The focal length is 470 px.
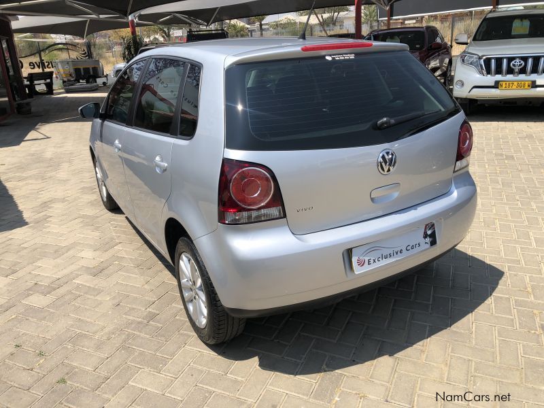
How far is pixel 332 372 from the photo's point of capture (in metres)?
2.58

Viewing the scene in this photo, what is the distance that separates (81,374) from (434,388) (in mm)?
1953

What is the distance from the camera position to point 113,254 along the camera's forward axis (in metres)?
4.24

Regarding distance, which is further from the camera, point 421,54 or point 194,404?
point 421,54

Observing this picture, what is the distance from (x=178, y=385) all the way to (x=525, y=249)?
295cm

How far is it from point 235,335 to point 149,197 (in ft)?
3.69

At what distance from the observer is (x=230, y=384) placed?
8.35 ft

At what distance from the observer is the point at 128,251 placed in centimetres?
427

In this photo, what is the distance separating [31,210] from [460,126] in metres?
4.87

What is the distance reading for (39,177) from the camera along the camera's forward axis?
705 cm

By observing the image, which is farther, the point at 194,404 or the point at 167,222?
the point at 167,222

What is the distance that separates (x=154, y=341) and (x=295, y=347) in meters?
0.89

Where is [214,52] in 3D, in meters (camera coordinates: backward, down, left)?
(-2.70, -0.87, 0.33)

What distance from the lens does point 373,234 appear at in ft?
7.99

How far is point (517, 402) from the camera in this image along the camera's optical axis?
2.29 meters

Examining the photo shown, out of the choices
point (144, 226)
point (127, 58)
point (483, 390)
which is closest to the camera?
point (483, 390)

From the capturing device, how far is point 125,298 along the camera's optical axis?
3484mm

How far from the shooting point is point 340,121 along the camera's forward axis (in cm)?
248

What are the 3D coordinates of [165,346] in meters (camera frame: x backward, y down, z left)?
(-2.90, 0.88, 0.66)

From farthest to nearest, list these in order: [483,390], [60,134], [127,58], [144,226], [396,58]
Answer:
1. [127,58]
2. [60,134]
3. [144,226]
4. [396,58]
5. [483,390]

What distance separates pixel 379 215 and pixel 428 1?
2252cm

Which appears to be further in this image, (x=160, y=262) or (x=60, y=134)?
(x=60, y=134)

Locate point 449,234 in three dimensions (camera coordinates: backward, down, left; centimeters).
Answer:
(-279, 18, -105)
